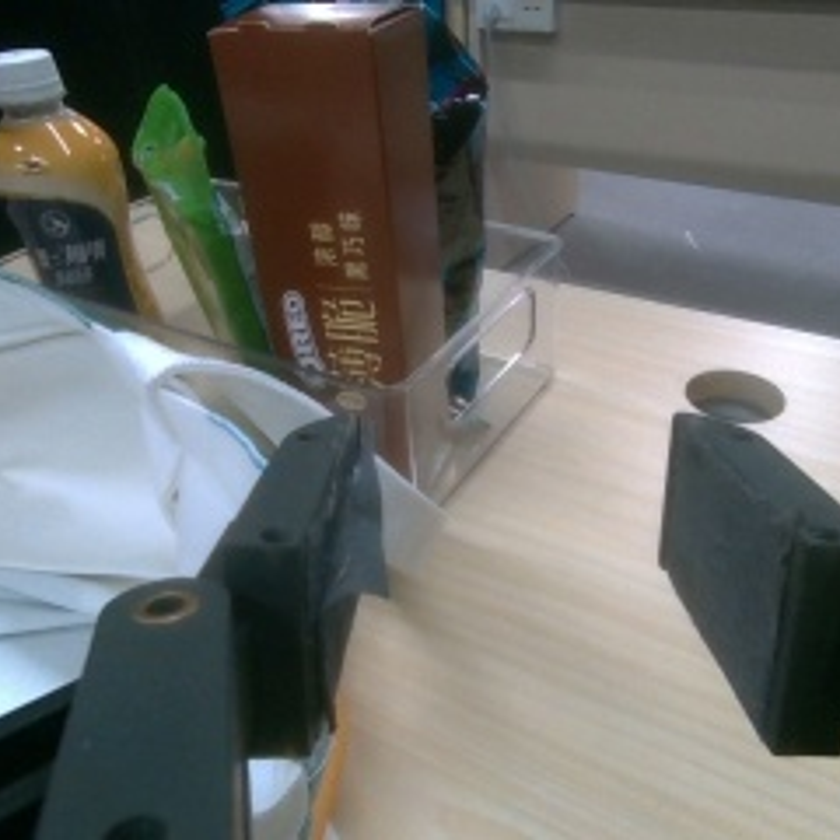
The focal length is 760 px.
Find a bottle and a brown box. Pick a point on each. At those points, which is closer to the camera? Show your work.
Bottle: at (54, 162), depth ~ 33.7 cm
Brown box: at (320, 61), depth ~ 22.4 cm
Compare the depths: 22.4 < 33.7
Closer to the camera: brown box
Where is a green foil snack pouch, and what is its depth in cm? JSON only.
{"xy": [173, 166], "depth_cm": 29.4}
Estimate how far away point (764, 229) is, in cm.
214.8
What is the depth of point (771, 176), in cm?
145.3
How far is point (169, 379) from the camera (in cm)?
17.8
